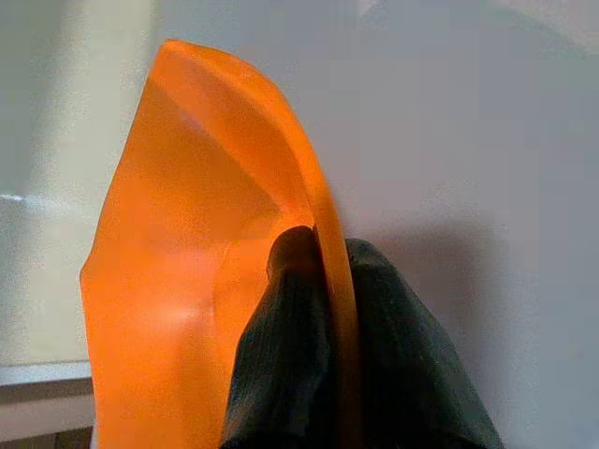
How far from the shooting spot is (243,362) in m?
0.06

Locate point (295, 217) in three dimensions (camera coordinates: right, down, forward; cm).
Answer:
(-0.1, -0.1, 11.9)

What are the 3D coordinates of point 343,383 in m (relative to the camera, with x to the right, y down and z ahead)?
(0.007, 0.026, 0.061)

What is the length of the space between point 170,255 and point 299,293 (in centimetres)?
13.8

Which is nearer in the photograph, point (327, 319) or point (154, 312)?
point (327, 319)

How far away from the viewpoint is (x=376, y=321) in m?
0.06

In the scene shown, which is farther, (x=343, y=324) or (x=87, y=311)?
(x=87, y=311)

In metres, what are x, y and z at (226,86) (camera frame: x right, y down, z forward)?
(-0.017, -0.031, 0.088)

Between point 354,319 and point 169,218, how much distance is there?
0.14 m

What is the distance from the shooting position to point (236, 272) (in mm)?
166

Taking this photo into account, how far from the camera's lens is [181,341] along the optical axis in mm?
188

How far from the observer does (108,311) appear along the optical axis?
7.82 inches

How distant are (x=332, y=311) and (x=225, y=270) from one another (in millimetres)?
116

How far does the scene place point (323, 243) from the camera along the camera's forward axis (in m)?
0.07

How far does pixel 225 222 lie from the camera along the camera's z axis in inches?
6.37

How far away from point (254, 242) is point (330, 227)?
0.08m

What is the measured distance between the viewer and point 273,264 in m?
0.07

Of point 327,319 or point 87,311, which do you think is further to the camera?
point 87,311

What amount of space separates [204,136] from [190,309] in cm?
9.6

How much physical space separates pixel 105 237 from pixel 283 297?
6.41 inches

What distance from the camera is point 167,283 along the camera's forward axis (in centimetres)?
19.1
